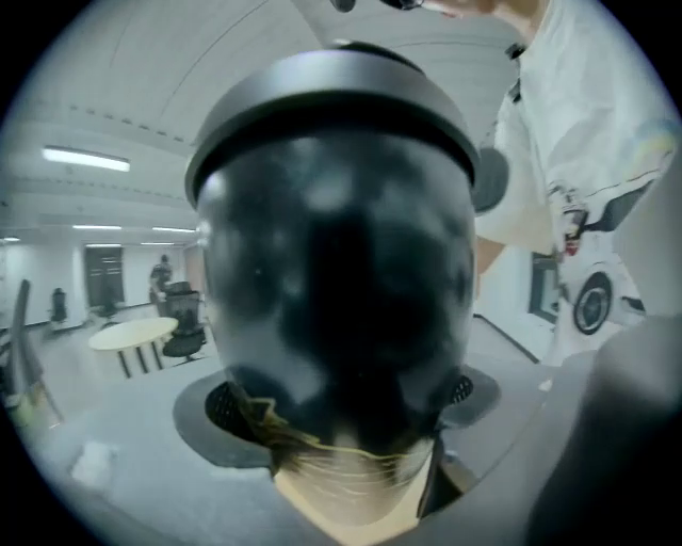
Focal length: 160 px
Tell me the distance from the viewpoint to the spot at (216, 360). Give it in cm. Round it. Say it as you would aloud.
One hundred sixty-two centimetres.
